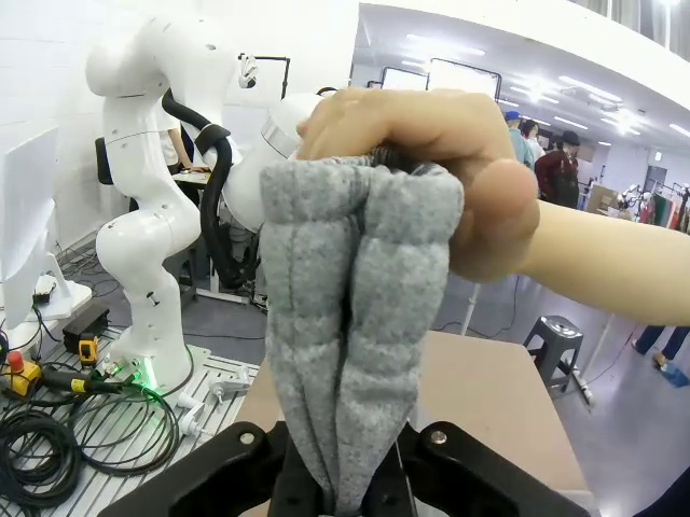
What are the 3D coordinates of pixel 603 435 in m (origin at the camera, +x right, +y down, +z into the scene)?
(1.490, 0.962, 1.753)

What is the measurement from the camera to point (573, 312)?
3.24 metres

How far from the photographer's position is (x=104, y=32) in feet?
7.80

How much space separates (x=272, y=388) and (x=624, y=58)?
4.59 meters

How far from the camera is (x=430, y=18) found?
11.466 feet

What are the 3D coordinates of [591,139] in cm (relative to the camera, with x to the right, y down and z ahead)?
(433.6, -228.0, 563.8)

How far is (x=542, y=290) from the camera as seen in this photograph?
143.50 inches

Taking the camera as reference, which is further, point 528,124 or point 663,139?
point 663,139

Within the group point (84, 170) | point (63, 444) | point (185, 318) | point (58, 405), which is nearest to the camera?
point (63, 444)

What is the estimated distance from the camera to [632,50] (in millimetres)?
2878

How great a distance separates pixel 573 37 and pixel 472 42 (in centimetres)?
131.6

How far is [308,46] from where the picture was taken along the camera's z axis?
3426mm

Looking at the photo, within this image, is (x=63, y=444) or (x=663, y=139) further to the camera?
(x=663, y=139)

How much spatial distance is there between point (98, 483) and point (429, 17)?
14.571 ft

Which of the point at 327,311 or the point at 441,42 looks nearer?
the point at 327,311

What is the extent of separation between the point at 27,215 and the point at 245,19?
3334 mm

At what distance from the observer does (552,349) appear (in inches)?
78.28

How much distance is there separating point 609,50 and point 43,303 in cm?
484.2

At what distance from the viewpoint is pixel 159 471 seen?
0.58m

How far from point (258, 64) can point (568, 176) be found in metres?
3.00

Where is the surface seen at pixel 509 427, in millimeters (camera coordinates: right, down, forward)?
(298, 286, 623)

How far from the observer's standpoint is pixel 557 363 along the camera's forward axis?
2151 mm

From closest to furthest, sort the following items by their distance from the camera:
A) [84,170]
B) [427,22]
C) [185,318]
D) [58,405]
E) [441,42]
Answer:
1. [58,405]
2. [185,318]
3. [84,170]
4. [427,22]
5. [441,42]
